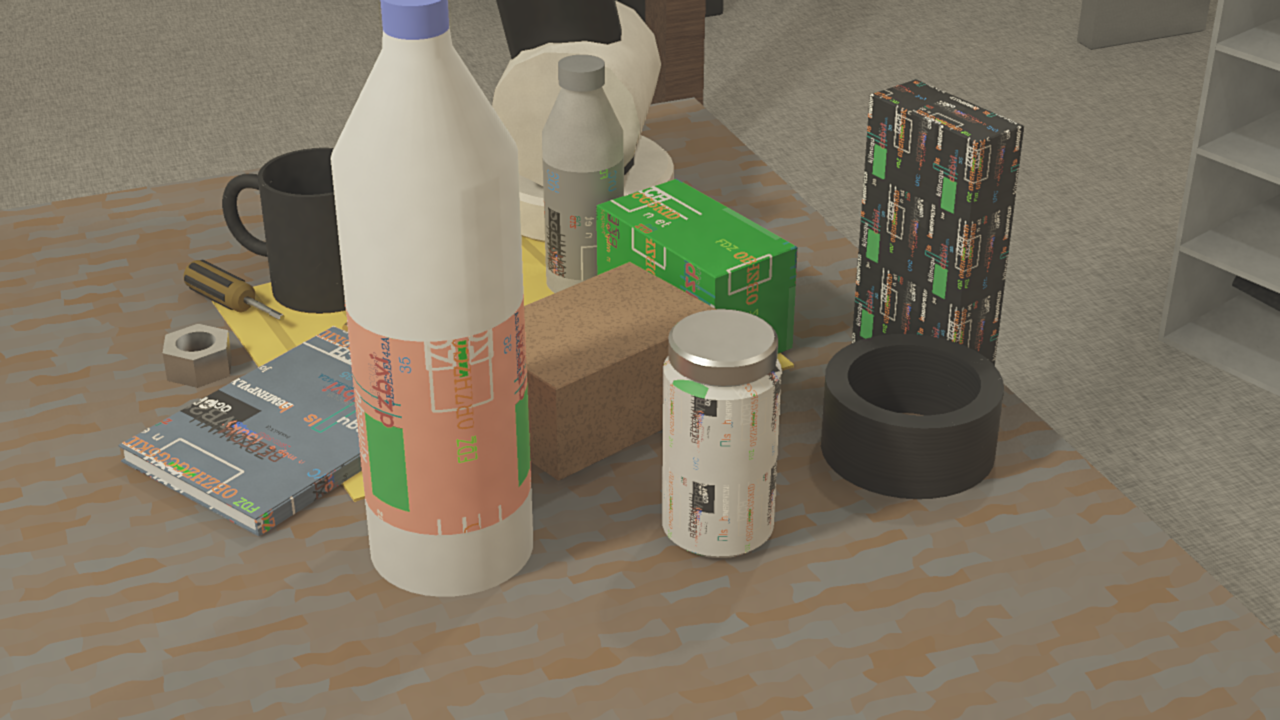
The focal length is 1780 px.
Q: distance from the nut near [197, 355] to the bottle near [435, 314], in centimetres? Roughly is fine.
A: Just about 31 centimeters.
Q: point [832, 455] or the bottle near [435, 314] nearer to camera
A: That's the bottle near [435, 314].
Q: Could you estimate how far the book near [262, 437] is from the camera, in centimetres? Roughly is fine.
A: 103 centimeters, roughly.
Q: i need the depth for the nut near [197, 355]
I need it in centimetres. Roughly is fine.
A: Its depth is about 109 centimeters.
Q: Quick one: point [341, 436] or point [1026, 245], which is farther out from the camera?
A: Farther: point [1026, 245]
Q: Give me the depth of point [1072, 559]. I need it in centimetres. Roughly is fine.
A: The depth is 95 centimeters.
